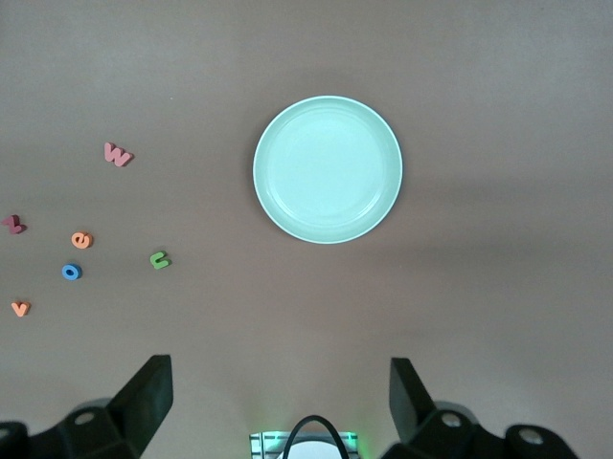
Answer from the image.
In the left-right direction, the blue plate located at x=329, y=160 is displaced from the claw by 42 mm to the right.
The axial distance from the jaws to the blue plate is 361 mm.
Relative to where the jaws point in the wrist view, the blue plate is 116 mm up.
